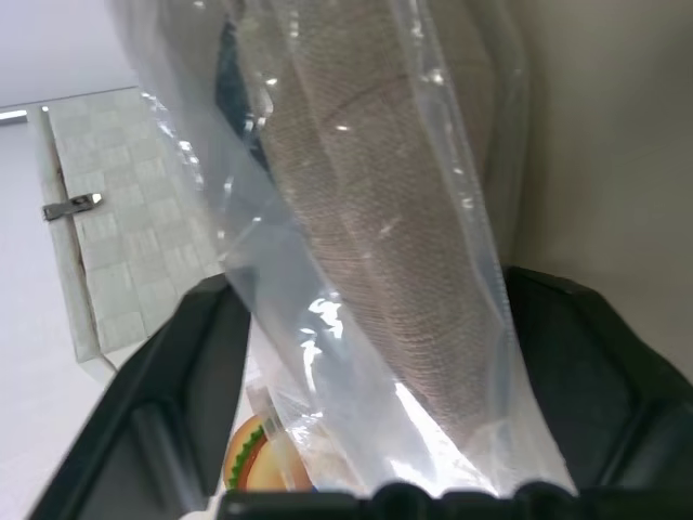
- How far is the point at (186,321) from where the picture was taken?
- About 7.3 centimetres from the camera.
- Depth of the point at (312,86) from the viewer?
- Roughly 6.4 centimetres.
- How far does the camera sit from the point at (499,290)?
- I'd estimate 7.9 centimetres.
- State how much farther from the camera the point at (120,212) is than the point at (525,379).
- The point at (120,212) is 27.6 centimetres farther back.
